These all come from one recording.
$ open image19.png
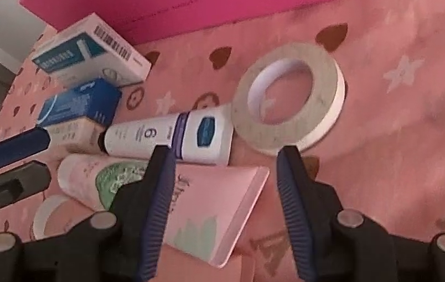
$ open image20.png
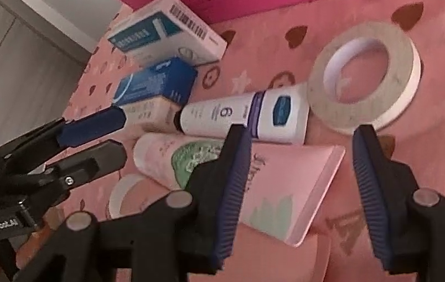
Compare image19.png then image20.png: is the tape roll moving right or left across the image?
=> right
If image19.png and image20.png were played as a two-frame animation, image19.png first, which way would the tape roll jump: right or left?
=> right
